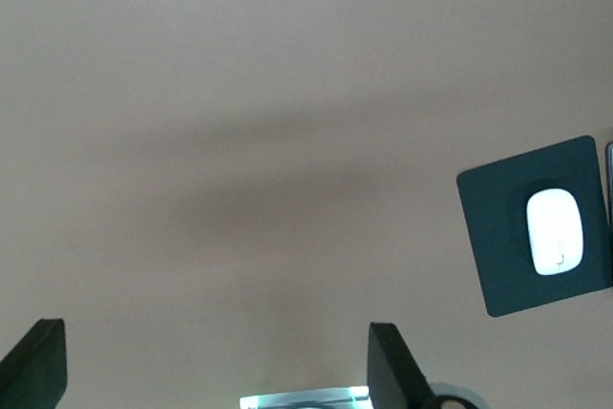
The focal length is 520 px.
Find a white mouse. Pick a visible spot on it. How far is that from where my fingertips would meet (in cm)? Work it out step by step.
Where the fingertips would meet: pixel (218, 333), depth ≈ 16.4 cm
White mouse: pixel (555, 225), depth ≈ 59.6 cm
Ahead = object depth - fingertip depth = 59.6 - 16.4 = 43.2 cm
Right of the fingertips ≈ 36.6 cm
Down from the fingertips ≈ 3.9 cm
Straight-line distance = √(ahead² + right² + down²) = √(43.2² + 36.6² + 3.9²) = 56.8 cm
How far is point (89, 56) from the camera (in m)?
0.578
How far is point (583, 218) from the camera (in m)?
0.609
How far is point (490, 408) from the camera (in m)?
0.687
